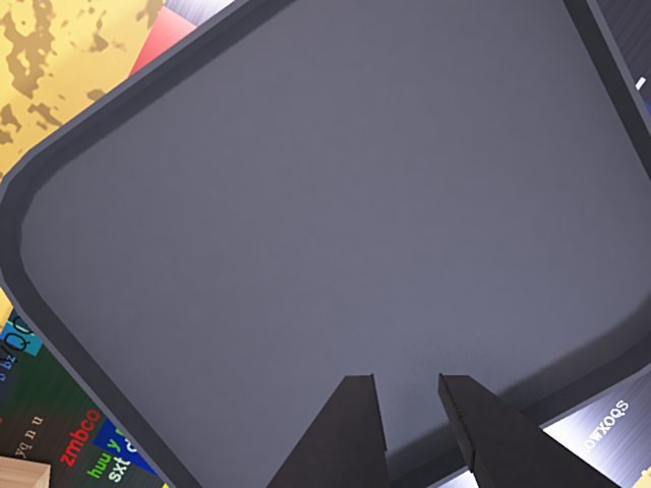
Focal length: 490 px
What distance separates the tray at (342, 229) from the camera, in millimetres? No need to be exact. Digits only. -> 227
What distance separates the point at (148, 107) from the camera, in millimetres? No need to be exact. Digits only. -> 213
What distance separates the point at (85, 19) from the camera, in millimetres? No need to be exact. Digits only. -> 209
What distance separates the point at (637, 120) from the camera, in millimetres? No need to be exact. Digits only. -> 206
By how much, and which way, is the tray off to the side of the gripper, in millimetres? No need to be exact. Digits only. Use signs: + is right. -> -11
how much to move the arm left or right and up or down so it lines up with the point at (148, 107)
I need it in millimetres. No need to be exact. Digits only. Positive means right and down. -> [-96, -65]
